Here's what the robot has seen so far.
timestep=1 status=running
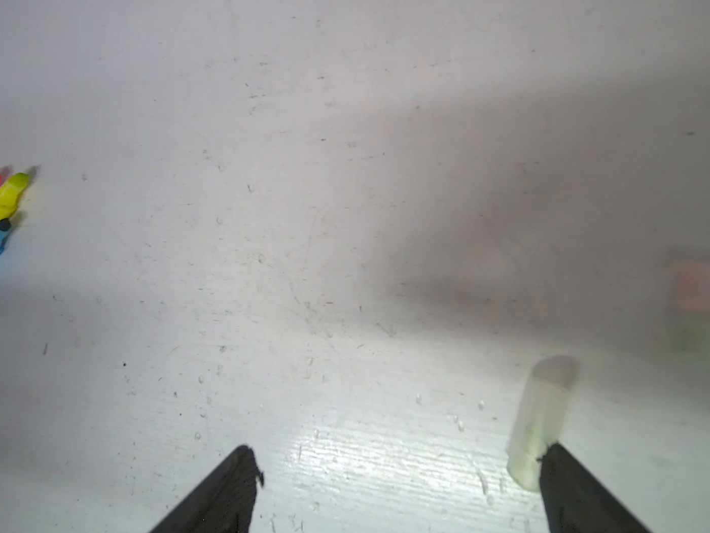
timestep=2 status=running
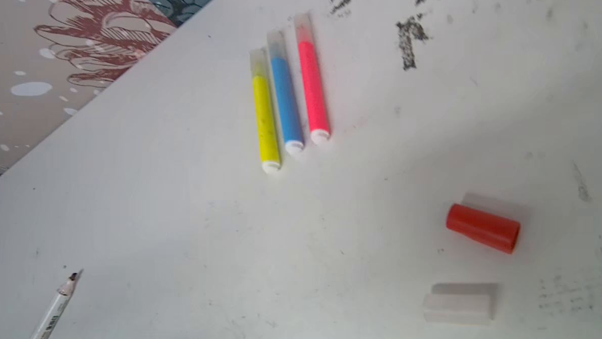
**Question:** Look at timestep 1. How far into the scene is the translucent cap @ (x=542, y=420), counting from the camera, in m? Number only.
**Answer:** 0.137

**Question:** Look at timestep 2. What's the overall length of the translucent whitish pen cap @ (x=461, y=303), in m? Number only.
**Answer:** 0.041

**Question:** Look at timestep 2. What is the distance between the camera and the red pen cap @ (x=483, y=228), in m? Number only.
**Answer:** 0.192

